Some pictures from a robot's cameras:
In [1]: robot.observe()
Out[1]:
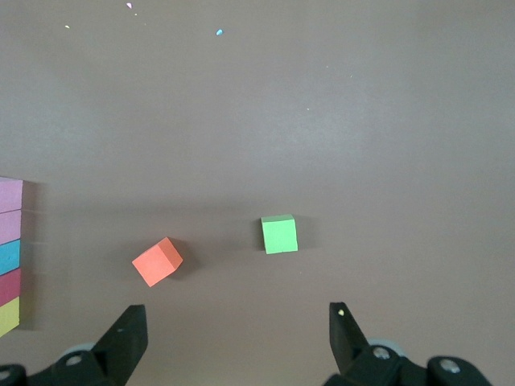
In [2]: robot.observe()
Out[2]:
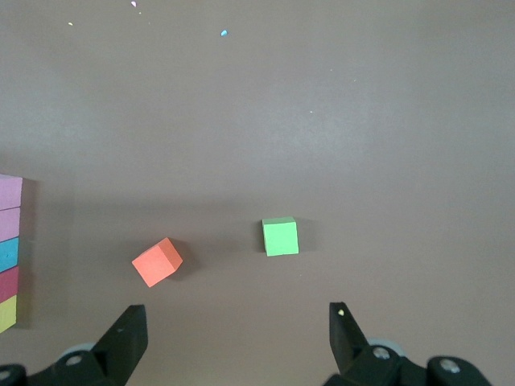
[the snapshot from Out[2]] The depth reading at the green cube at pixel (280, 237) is 56.5 centimeters.
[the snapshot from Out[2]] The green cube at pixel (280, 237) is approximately 6.3 centimeters in width.
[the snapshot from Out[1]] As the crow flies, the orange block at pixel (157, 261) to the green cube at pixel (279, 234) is 23.4 centimeters.
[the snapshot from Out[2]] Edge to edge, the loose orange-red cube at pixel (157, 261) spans 7.9 centimeters.
